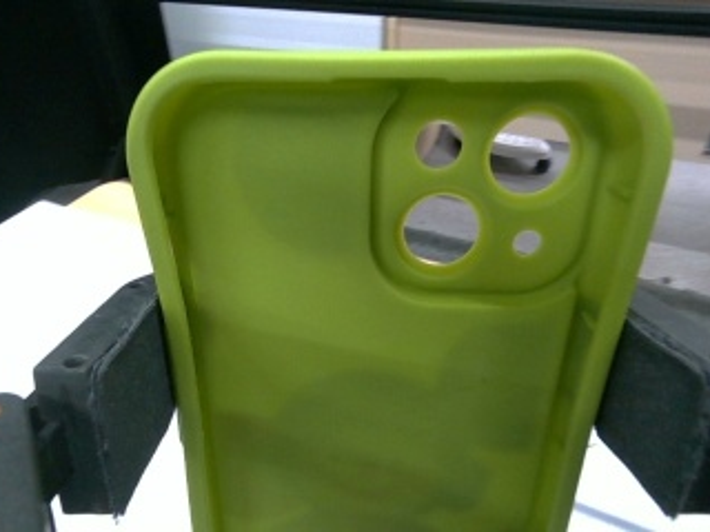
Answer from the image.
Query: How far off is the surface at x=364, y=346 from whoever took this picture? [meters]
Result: 0.084
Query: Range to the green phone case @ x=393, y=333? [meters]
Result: 0.083
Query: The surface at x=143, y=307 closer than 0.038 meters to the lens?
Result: nope
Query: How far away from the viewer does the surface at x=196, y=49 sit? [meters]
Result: 1.548
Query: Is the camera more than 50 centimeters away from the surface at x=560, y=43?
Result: yep
